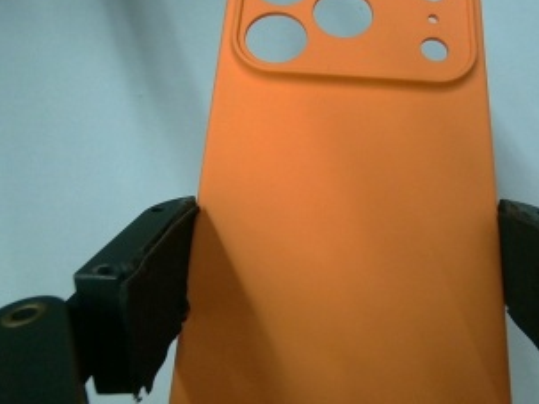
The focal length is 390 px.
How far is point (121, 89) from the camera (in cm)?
19.7
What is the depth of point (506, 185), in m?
0.173
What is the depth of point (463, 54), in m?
0.094
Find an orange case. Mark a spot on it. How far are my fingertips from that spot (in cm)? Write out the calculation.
Where the fingertips would meet: at (336, 213), depth ≈ 11.2 cm
Orange case: at (345, 287), depth ≈ 8.0 cm
Ahead = object depth - fingertip depth = 8.0 - 11.2 = -3.2 cm
Right of the fingertips ≈ -0.1 cm
Down from the fingertips ≈ 1.3 cm
Straight-line distance = √(ahead² + right² + down²) = √((-3.2)² + (-0.1)² + 1.3²) = 3.5 cm
